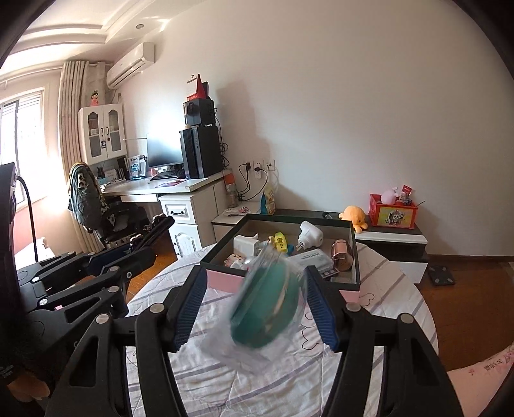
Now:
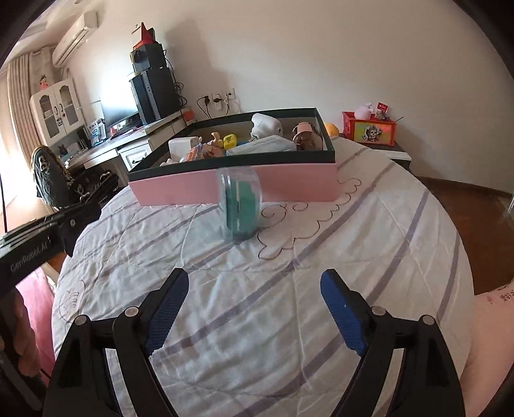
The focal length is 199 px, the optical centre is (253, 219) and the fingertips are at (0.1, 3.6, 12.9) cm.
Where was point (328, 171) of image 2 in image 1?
[353, 295]
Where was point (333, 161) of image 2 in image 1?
[358, 290]
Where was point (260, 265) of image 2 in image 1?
[303, 352]
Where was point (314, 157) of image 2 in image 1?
[346, 286]
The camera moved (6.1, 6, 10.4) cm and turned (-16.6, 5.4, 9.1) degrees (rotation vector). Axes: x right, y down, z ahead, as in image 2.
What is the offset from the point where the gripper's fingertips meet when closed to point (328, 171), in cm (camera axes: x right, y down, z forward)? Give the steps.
Same point in image 1: (353, 295)
Lens distortion: too large to triangulate
Depth by eye ≈ 18.4 cm
Right of the camera ≈ 7.5 cm
Down from the camera ≈ -4.8 cm
From the fingertips = (right, down, depth) − fingertips = (7.5, -4.8, 18.4) − (0.1, 3.6, 12.9) = (7.4, -8.4, 5.5) cm
Between the fingers? no
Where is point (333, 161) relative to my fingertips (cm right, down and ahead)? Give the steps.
Same point in image 1: (358, 290)
Lens distortion: too large to triangulate
Depth by eye ≈ 17.8 cm
Right of the camera ≈ 7.9 cm
Down from the camera ≈ -5.7 cm
From the fingertips = (right, down, depth) − fingertips = (7.9, -5.7, 17.8) − (0.1, 3.6, 12.9) = (7.8, -9.3, 4.9) cm
Between the fingers? no
